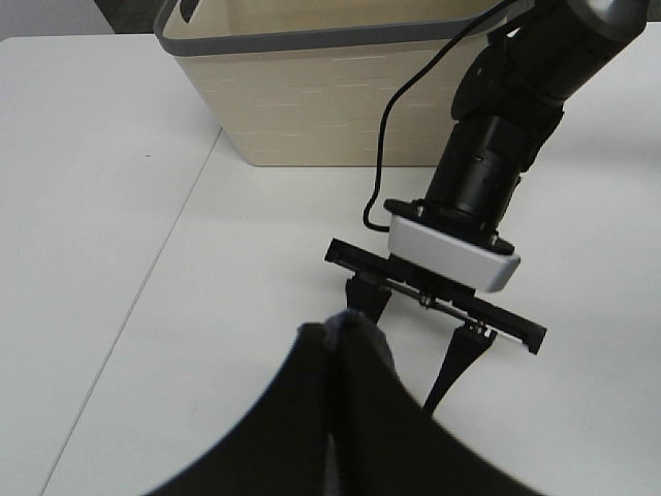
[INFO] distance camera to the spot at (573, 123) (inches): 24
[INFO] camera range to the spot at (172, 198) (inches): 27
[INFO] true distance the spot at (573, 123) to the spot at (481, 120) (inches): 12
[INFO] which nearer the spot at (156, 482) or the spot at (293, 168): spot at (156, 482)
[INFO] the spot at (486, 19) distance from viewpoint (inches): 16
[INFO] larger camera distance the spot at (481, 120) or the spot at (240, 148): spot at (240, 148)
